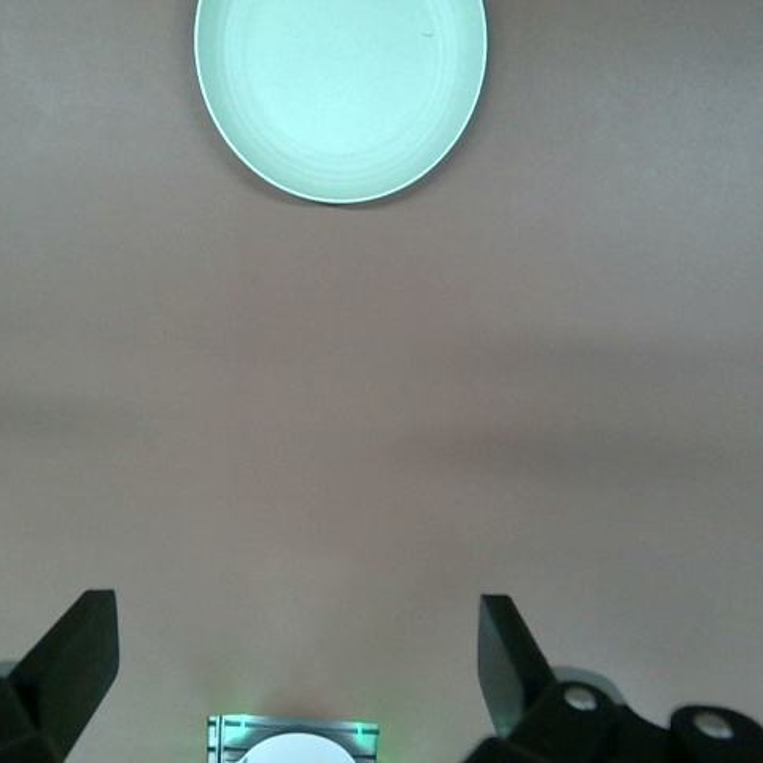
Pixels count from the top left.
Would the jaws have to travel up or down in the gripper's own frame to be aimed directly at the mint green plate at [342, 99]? up
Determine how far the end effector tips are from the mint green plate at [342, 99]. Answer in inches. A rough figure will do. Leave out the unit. 18
